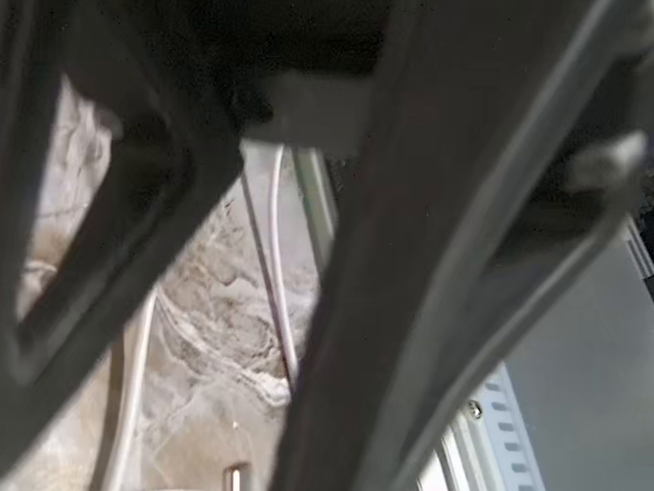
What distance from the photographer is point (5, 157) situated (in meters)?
0.073

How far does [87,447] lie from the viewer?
188mm

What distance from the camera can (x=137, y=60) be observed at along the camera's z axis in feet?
0.313

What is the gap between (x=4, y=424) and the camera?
0.080 meters

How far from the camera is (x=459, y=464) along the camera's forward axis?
0.331 m

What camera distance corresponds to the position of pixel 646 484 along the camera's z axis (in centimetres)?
49.5

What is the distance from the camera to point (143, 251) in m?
0.105

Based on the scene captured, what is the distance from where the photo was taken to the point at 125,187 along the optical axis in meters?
0.114

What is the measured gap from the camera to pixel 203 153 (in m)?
0.117

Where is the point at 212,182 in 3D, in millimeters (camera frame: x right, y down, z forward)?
(-22, -11, 121)

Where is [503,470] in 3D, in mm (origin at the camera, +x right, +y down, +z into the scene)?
(91, 113, 355)

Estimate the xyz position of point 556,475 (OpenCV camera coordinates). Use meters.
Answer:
(0.132, 0.129, 0.398)
